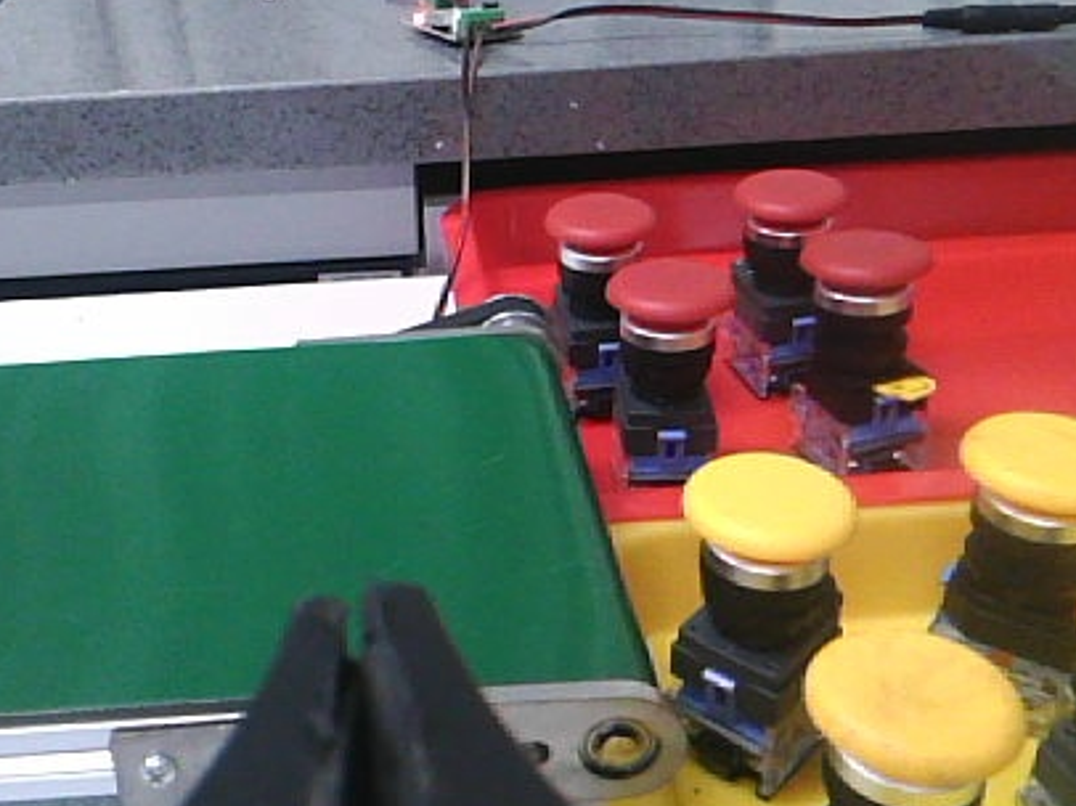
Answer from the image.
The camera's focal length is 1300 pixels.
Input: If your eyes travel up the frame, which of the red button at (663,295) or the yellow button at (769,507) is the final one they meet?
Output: The red button.
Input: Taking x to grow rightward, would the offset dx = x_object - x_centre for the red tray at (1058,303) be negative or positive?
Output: Positive.
